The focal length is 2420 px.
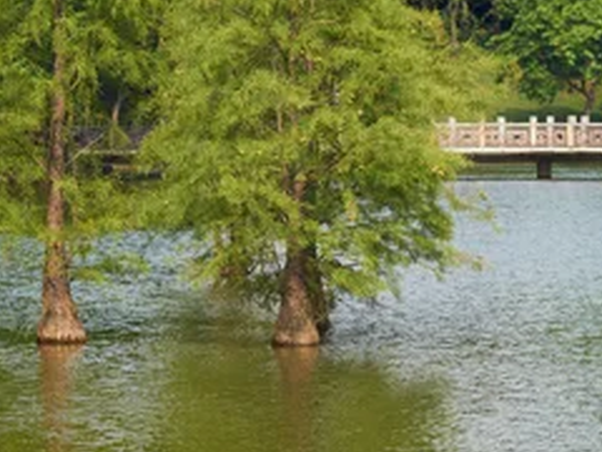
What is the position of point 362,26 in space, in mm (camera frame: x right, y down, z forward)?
(993, -3212, 39082)

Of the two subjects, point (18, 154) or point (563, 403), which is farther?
point (18, 154)

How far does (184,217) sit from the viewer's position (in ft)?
132

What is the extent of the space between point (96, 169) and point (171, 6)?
10.9 ft

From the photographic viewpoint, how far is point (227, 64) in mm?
39703

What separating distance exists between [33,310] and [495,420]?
58.4 ft

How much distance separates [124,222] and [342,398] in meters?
7.80

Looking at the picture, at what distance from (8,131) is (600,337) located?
1111 cm

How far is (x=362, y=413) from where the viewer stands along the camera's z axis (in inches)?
1303

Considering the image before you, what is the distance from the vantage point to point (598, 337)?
4313 centimetres

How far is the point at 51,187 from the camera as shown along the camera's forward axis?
136 ft

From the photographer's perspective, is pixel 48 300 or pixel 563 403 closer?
pixel 563 403

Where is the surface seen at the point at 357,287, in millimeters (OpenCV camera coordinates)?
(923, 1005, 39515)

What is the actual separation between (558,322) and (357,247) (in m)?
7.79

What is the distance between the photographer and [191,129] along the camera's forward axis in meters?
40.4

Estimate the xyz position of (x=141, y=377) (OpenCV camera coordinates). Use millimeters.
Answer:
(-2437, 2323, 37019)

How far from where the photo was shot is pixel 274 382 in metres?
36.3

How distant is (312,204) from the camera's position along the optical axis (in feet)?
132

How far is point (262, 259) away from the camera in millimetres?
40809

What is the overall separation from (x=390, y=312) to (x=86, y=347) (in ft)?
26.5
